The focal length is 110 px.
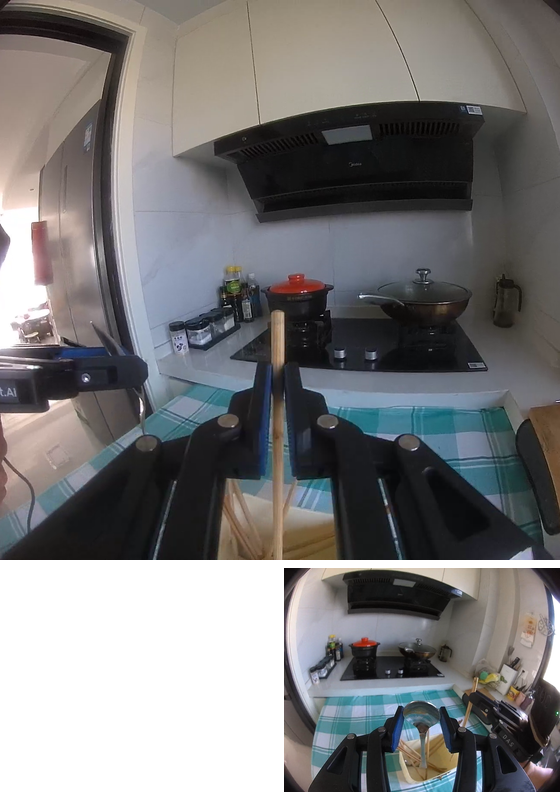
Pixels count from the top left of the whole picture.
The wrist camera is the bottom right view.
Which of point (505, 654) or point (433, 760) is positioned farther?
point (505, 654)

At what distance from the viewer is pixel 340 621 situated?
66.6 cm

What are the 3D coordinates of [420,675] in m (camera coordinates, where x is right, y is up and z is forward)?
(-0.008, 0.046, 0.756)

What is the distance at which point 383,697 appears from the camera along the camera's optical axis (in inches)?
22.47

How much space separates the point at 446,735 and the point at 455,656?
41.62 inches

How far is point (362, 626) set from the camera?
0.798 metres

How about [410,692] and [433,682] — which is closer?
[410,692]

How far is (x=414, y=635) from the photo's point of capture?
3.394 ft

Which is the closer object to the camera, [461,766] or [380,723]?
[461,766]

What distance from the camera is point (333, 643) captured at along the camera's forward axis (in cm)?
64.2

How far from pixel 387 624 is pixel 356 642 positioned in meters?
0.388

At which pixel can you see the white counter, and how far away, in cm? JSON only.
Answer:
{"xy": [380, 686], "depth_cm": 56.7}

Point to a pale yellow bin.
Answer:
(408,773)

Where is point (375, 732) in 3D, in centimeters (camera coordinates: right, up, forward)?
(-3.6, -4.0, 7.2)

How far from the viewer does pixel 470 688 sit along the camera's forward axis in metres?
0.734

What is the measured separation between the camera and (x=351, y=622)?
728mm

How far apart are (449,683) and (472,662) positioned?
0.318 meters

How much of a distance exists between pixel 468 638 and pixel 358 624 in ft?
3.387

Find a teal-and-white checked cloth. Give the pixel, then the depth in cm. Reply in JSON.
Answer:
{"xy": [356, 719], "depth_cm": 40.4}

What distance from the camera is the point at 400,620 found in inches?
35.39
